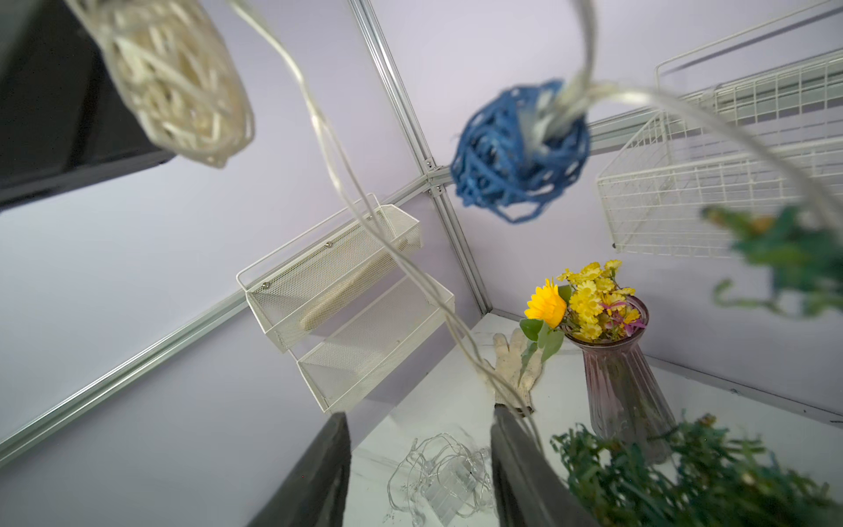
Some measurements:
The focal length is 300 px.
Find the distance between the vase at x=628, y=407 and the camera. Tell me briefly.
From the lens, the vase at x=628, y=407 is about 0.384 m away.
Relative to the TCP, is the vase at x=628, y=407 off to the right? (Y/N)
Y
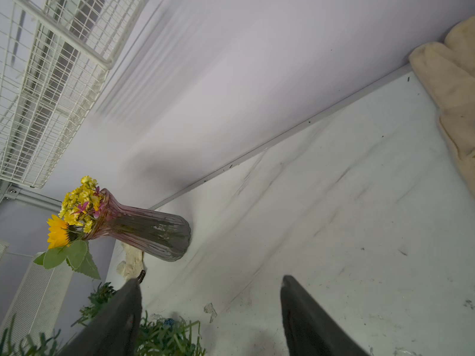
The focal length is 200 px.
Find the distance between the vase at x=157, y=231 and the camera. Tell me briefly.
From the lens, the vase at x=157, y=231 is about 0.436 m away.
Relative to the TCP, is the vase at x=157, y=231 off to the right? (Y/N)
N
